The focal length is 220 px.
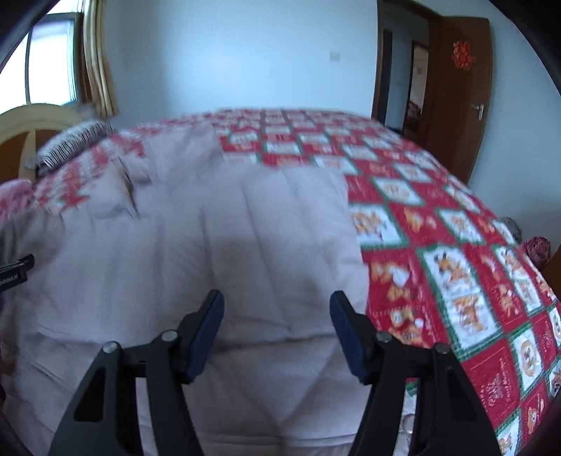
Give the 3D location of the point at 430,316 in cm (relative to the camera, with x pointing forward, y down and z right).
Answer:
(15.5, 7.3, 14.7)

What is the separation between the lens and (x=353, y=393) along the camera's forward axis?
0.318ft

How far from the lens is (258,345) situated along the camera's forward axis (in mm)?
125

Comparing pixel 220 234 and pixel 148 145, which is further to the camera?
pixel 148 145

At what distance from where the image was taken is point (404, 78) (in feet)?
7.870

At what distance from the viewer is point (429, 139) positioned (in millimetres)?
1733

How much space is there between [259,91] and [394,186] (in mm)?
1784

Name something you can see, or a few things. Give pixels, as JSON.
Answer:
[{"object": "open wooden door", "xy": [459, 91]}]

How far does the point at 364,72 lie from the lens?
4.651ft

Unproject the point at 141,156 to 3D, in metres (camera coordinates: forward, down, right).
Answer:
(0.289, -0.138, -0.220)

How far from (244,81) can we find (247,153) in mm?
1637

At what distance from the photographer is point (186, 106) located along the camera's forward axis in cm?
160.9

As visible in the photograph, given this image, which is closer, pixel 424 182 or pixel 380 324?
pixel 380 324

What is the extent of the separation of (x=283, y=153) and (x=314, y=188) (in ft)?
0.888

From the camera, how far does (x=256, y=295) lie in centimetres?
14.7

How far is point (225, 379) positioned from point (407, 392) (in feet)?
0.441

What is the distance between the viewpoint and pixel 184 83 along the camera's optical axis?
57.37 inches

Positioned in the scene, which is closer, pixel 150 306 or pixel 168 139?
pixel 150 306
